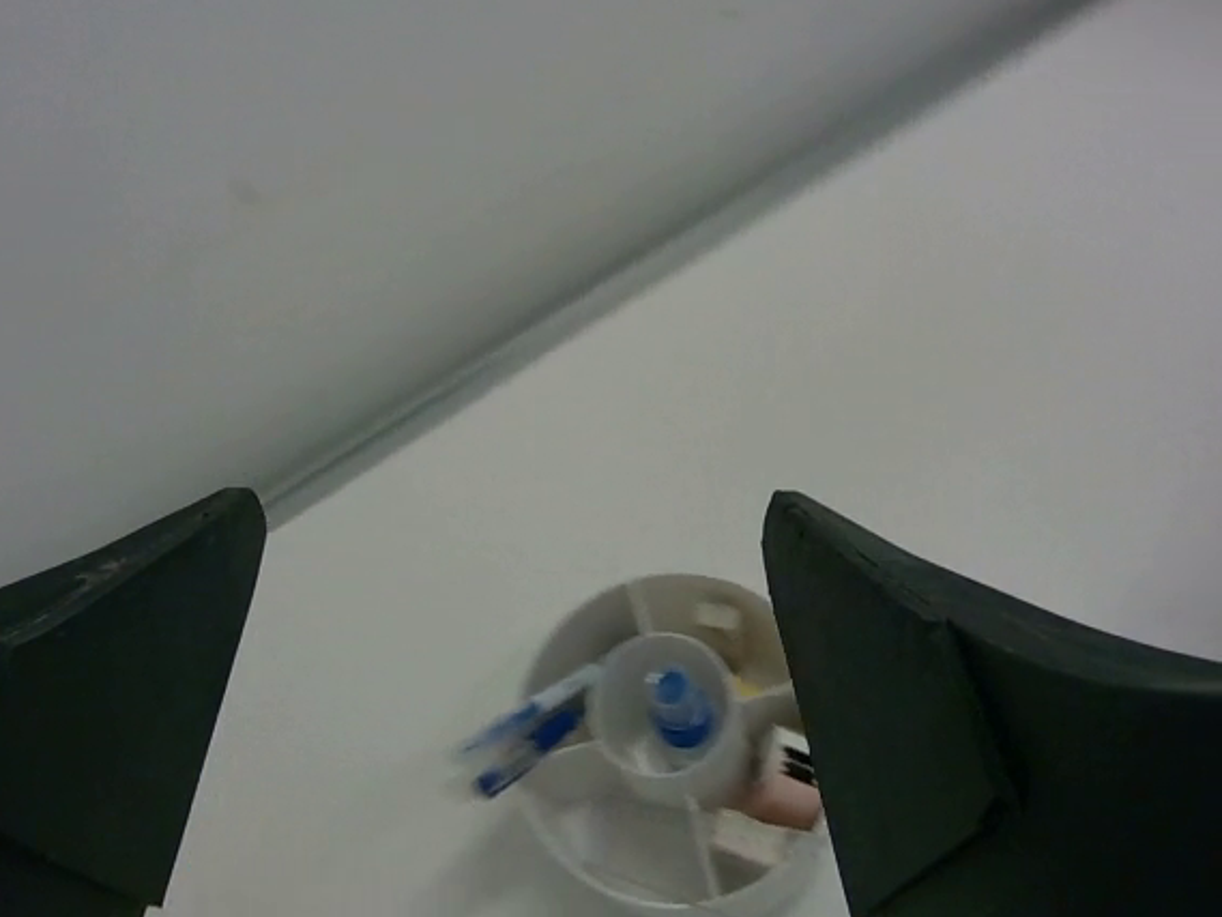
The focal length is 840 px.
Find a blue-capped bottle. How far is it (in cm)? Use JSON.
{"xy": [679, 705], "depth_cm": 32.8}
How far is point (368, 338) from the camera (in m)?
0.672
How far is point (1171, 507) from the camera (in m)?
0.457
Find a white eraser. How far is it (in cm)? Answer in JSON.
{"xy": [757, 842], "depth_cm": 34.5}
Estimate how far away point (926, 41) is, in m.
0.763
